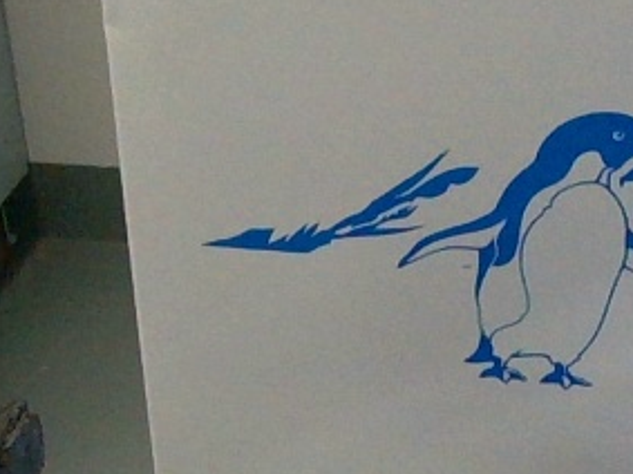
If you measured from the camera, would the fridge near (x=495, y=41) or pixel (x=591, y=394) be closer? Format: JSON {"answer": "fridge near (x=495, y=41)"}
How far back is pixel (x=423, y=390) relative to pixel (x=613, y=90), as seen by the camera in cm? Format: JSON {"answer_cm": 7.9}
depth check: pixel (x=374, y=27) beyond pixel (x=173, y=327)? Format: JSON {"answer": false}
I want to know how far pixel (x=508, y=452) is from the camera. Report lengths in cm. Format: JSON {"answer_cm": 40.9}
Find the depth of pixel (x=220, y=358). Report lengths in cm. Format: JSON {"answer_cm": 41.9}
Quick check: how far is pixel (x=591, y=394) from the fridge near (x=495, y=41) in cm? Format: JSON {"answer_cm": 16.1}
